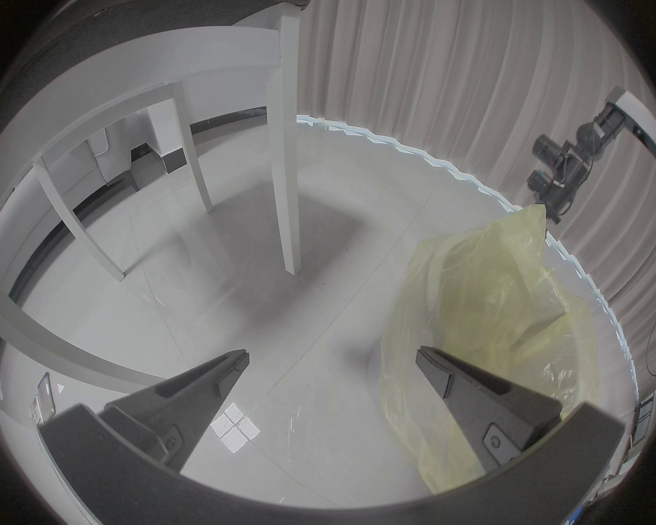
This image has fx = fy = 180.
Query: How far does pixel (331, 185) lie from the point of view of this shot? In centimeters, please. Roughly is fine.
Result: Depth: 64 cm.
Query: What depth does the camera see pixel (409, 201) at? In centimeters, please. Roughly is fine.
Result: Depth: 63 cm.
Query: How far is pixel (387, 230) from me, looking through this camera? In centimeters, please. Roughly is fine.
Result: Roughly 52 cm from the viewpoint.
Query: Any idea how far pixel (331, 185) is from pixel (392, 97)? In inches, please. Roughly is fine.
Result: They're about 37 in apart.
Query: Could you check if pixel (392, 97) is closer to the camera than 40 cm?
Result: no
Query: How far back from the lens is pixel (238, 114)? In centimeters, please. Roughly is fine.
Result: 130 cm, roughly.
